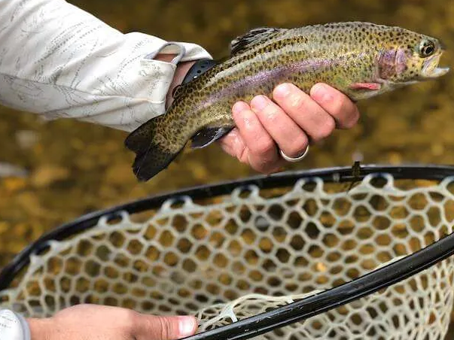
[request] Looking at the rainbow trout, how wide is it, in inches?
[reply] 2.1
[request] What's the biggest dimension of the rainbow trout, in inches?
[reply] 9.0
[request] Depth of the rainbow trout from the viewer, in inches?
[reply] 28.2
